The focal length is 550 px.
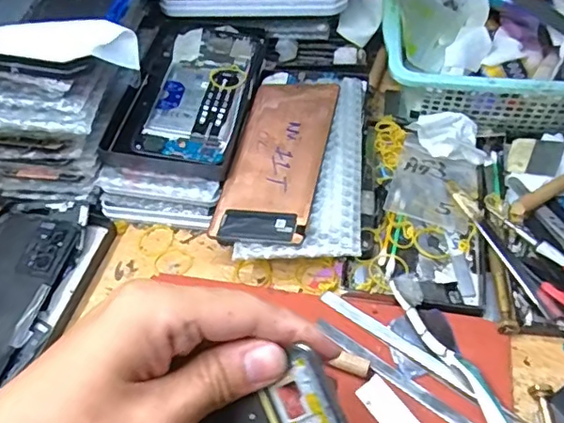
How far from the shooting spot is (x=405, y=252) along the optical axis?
0.401m

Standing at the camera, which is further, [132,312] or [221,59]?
[221,59]

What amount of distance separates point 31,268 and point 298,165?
0.700 ft

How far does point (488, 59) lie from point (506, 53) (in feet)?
0.053

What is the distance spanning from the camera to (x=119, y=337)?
0.198 metres

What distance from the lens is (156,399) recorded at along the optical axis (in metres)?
0.203

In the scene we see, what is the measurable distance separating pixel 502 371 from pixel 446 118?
0.197 metres

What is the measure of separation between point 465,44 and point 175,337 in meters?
0.366

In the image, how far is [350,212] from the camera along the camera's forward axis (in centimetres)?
38.2

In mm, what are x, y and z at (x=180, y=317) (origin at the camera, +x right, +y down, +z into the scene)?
(-38, 40, 208)

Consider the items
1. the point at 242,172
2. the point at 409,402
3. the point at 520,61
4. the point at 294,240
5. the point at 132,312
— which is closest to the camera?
the point at 132,312

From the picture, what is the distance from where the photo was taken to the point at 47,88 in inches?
14.66

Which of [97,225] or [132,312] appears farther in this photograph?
[97,225]

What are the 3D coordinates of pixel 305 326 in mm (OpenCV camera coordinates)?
(10, 48, 230)

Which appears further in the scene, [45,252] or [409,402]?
[45,252]

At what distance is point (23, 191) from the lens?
1.450 ft

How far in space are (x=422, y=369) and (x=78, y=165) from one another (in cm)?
28.7

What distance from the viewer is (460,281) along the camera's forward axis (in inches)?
15.20

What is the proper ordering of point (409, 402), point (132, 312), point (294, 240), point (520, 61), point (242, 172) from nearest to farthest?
point (132, 312), point (409, 402), point (294, 240), point (242, 172), point (520, 61)

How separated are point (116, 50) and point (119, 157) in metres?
0.090

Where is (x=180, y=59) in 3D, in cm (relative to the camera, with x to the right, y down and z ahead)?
(-8.8, -13.1, 47.6)

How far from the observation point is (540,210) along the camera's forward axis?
399 millimetres

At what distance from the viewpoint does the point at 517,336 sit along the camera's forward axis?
0.364 m
